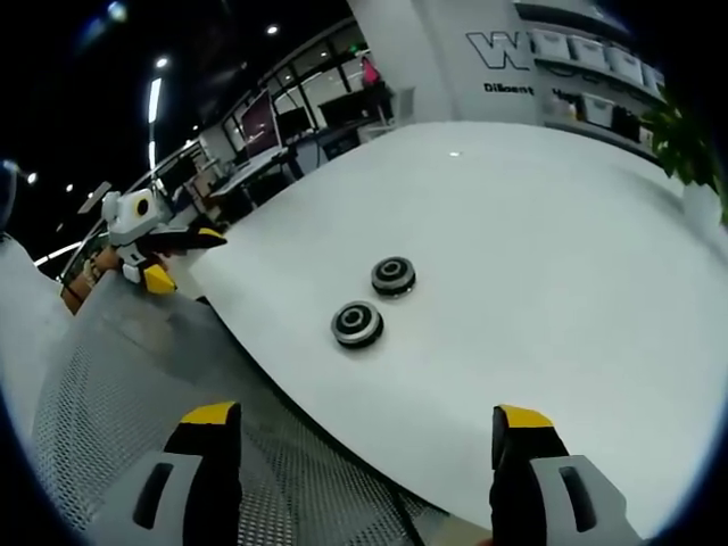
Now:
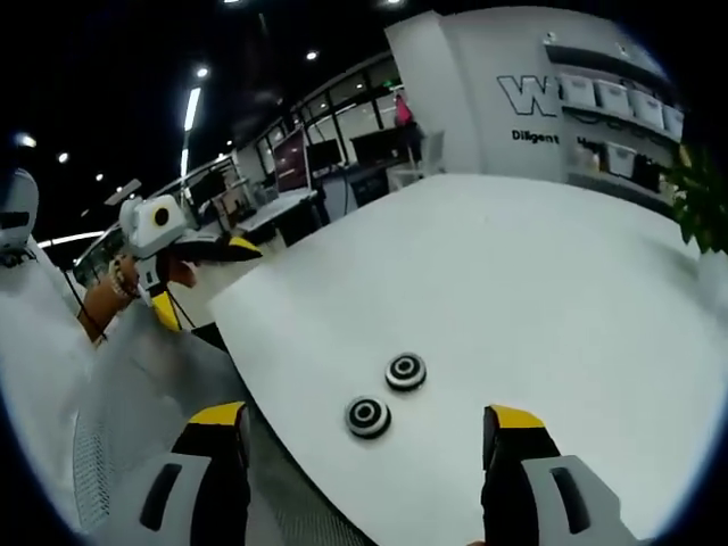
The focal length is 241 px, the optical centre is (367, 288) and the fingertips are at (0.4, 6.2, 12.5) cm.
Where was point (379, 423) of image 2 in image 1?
[369, 328]
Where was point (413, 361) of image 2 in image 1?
[400, 263]
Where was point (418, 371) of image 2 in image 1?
[405, 272]
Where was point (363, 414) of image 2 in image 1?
[351, 320]
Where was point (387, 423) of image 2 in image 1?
[378, 328]
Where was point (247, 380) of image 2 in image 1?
[229, 324]
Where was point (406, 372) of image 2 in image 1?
[393, 273]
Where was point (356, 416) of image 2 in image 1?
[343, 323]
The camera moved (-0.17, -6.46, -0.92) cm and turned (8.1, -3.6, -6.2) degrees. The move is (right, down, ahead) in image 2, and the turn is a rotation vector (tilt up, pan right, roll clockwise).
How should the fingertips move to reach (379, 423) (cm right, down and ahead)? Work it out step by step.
In image 1: (369, 328)
Lens distortion: too large to triangulate
Depth by eye ≈ 19.6 cm
Right of the camera ≈ 1.1 cm
Down from the camera ≈ 12.3 cm
Offset = (right, down, depth) - fingertips = (1.1, 12.3, 19.6) - (0.4, 6.2, 12.5) = (0.7, 6.1, 7.1) cm
Between the fingers? no
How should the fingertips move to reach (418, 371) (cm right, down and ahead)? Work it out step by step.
In image 1: (405, 272)
Lens distortion: too large to triangulate
Depth by eye ≈ 22.9 cm
Right of the camera ≈ 5.1 cm
Down from the camera ≈ 8.3 cm
Offset = (right, down, depth) - fingertips = (5.1, 8.3, 22.9) - (0.4, 6.2, 12.5) = (4.7, 2.1, 10.4) cm
Between the fingers? no
